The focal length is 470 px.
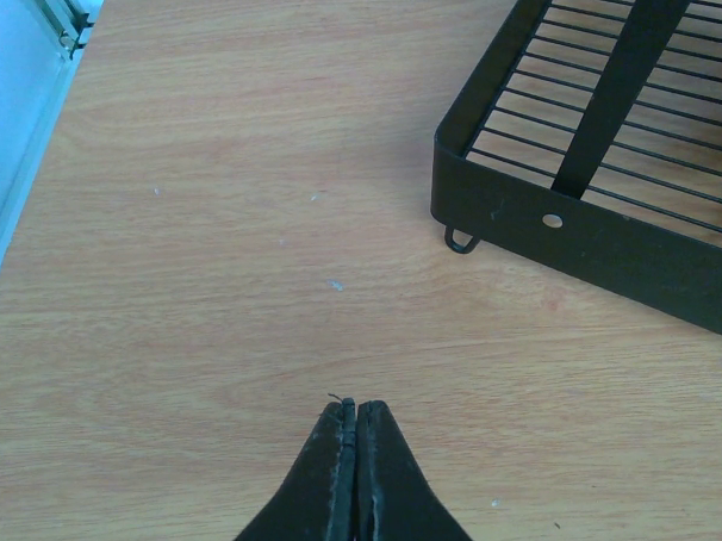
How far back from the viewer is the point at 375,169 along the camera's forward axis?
0.931ft

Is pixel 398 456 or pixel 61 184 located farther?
pixel 61 184

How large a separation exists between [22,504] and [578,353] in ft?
0.871

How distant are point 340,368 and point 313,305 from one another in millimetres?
37

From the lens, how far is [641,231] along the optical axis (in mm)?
172

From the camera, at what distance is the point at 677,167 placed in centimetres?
27.0

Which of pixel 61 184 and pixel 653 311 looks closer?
pixel 653 311

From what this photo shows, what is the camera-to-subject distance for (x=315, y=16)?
1.185ft

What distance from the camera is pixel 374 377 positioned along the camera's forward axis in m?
0.224

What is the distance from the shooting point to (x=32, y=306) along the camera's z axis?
256 millimetres

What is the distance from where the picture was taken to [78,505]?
0.677 feet

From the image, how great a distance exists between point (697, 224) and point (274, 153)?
0.801 ft

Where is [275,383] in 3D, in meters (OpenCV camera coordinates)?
(-0.041, 0.055, 0.226)

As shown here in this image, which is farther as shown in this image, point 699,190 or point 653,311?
point 699,190

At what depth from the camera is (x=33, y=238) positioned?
27.8 cm

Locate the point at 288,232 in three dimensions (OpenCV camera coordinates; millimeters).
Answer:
(-41, -22, 267)

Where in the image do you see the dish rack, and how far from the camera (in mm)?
(595, 249), 194 mm

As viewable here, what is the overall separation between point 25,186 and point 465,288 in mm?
305
